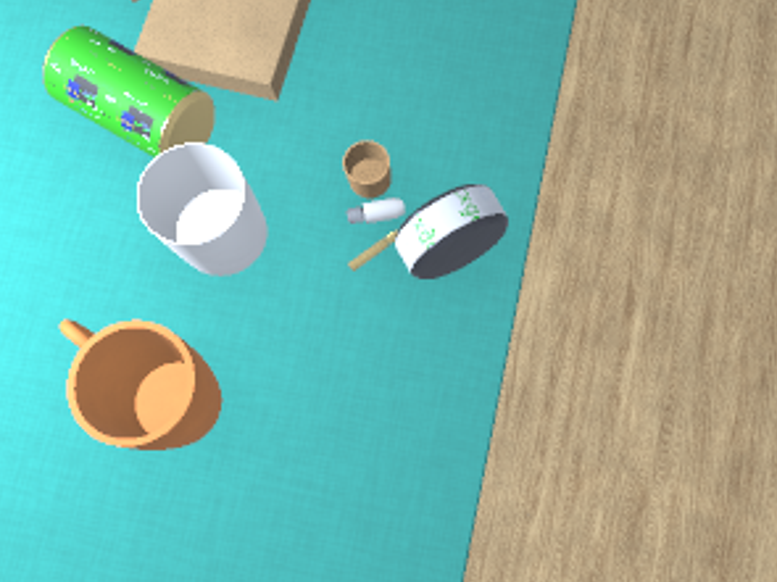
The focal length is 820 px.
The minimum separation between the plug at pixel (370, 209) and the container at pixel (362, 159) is 7 mm.
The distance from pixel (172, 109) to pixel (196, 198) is 76 mm.
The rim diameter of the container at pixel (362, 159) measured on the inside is 34 mm.
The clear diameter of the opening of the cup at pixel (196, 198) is 76 mm.
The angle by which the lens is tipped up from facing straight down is 17°.
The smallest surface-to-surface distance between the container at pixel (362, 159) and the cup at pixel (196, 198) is 73 mm.
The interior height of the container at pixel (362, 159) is 27 mm.
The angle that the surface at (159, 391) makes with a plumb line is 89°.
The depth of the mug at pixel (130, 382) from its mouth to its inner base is 88 mm.
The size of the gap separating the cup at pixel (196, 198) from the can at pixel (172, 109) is 22 mm.
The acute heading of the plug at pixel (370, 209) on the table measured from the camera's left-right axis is 10°.
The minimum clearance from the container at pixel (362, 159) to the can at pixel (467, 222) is 53 mm.
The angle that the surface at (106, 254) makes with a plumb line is 90°.
